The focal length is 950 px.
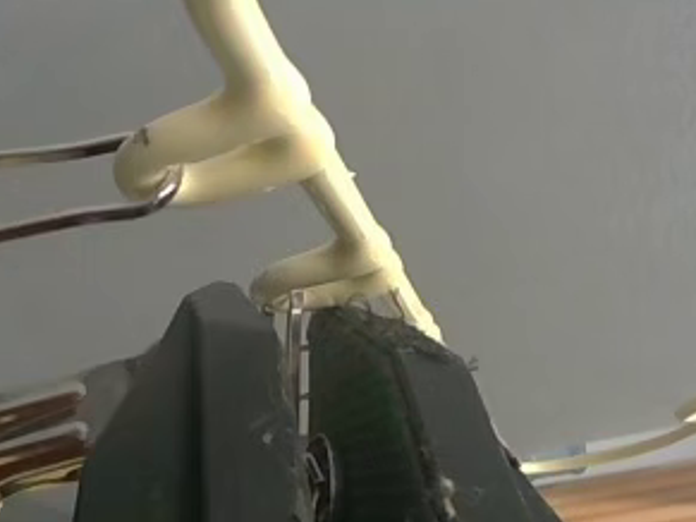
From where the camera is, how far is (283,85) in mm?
90

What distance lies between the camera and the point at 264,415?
0.070 meters

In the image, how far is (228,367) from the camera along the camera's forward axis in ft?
0.242

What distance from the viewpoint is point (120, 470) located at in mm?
68

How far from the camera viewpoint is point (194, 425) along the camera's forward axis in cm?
6.8

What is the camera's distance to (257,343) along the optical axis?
3.08 inches

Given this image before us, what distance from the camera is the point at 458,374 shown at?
3.22 inches
